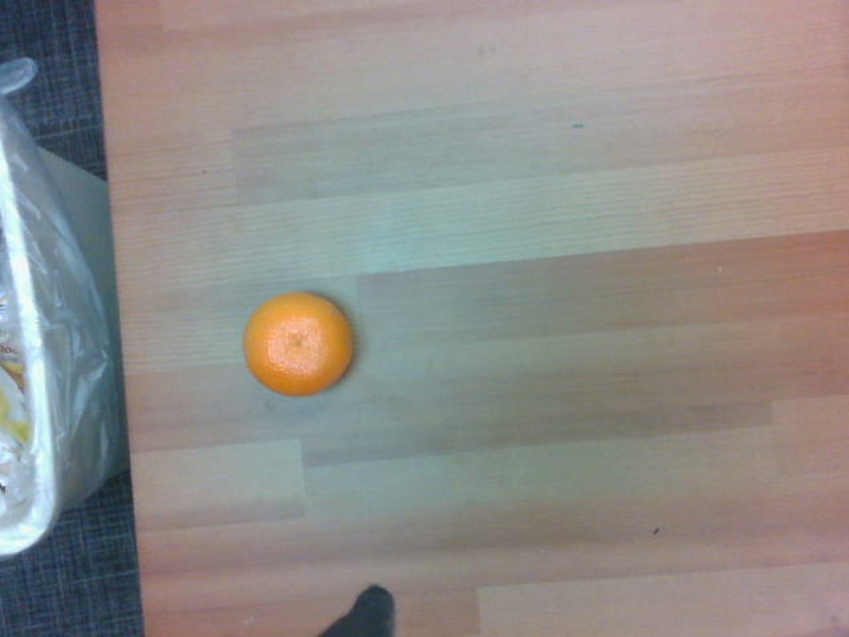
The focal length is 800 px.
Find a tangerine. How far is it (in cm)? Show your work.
Location: (299, 344)
Edge pixels: (243, 344), (353, 344)
Size in the image = 353 - 243 = 110 px
Actual size ≈ 5.5 cm
Distance from the camera = focal length * actual size / size in the image = 800 * 5.5 / 110 = 40.0 cm
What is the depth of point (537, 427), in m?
0.433
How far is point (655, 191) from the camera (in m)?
0.437
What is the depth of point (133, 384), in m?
0.442
